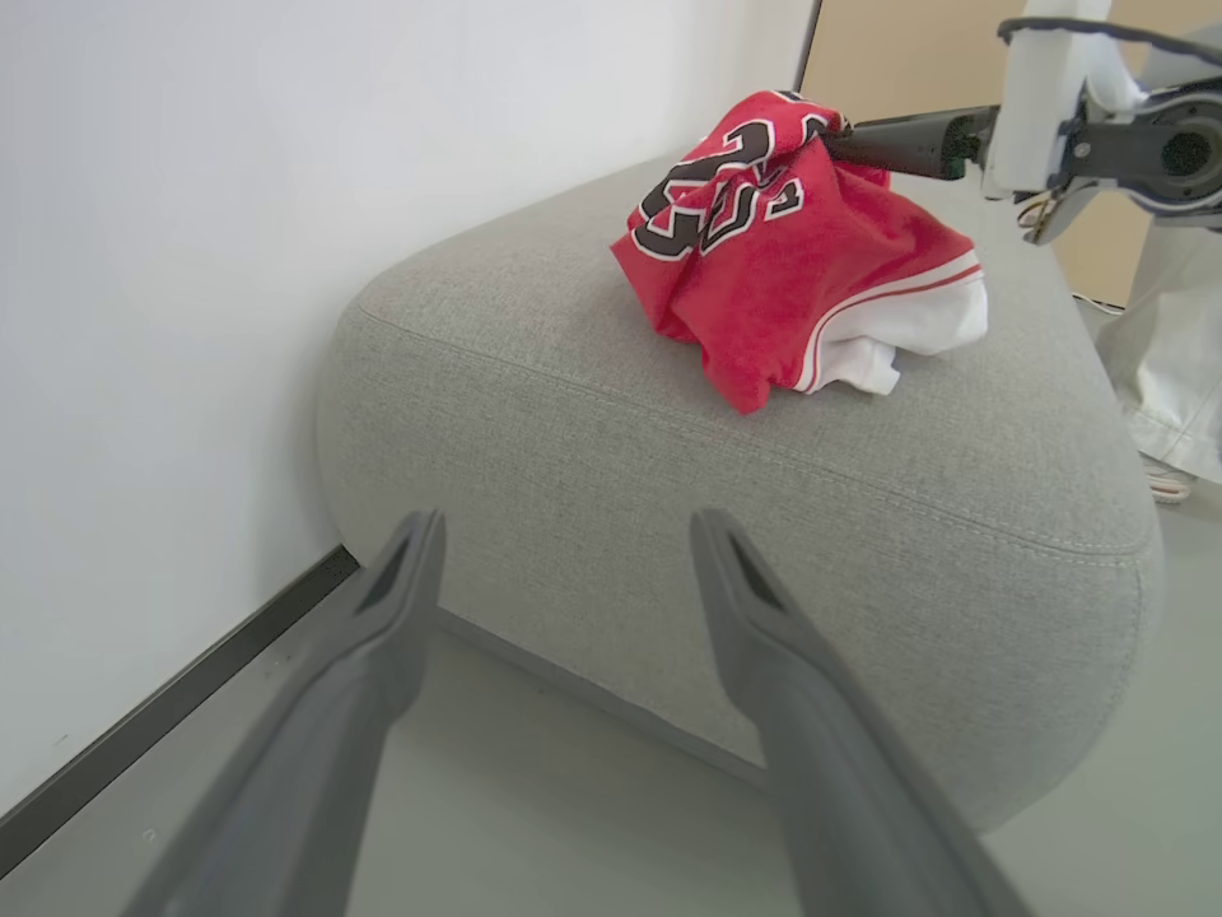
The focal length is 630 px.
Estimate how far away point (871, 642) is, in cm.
32.9
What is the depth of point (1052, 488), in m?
0.31
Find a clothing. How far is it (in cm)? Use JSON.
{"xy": [793, 269], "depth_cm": 29.6}
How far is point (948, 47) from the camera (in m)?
1.30
